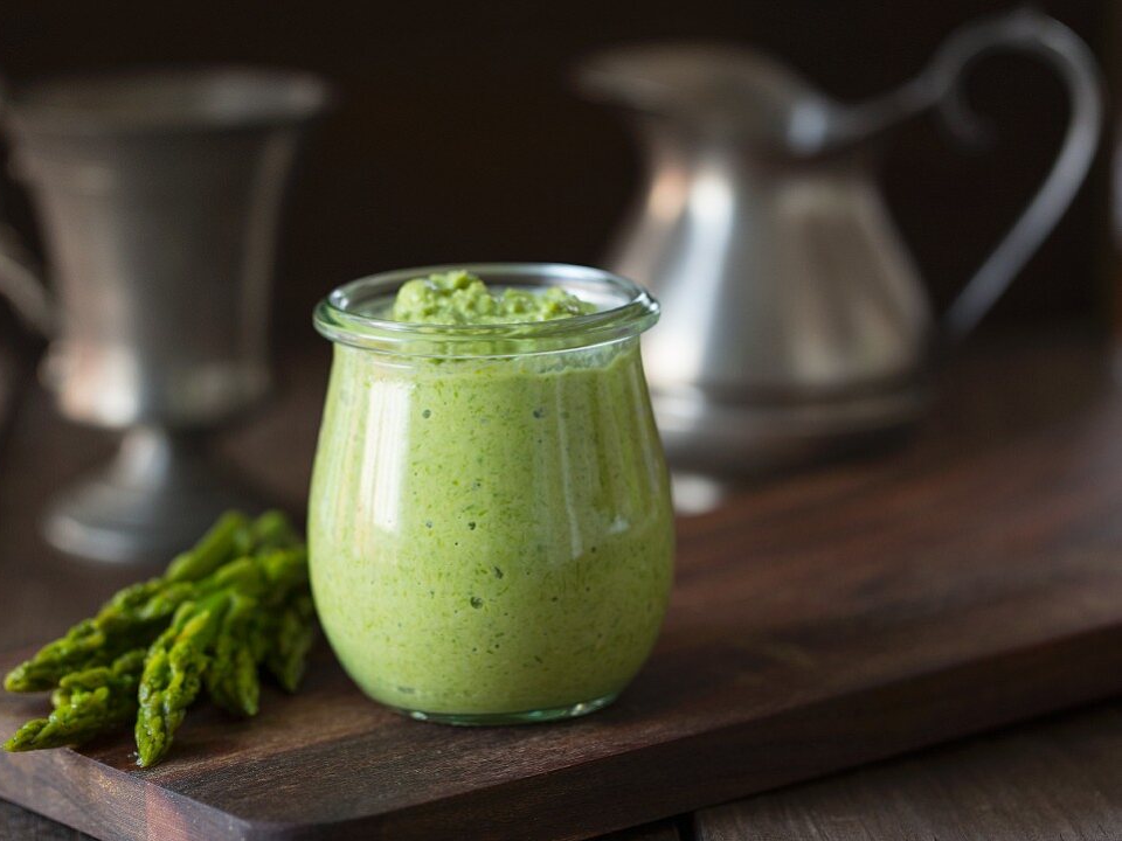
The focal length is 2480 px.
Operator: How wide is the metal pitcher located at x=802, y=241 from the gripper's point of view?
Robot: 0.141 m
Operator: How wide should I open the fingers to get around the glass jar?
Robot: 0.066 m
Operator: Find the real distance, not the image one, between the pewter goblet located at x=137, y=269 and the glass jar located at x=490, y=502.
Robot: 0.177 m
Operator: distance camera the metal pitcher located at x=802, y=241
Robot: 0.632 m
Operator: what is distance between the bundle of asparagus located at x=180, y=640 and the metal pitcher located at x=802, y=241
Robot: 0.222 m
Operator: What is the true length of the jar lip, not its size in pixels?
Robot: 0.065 m
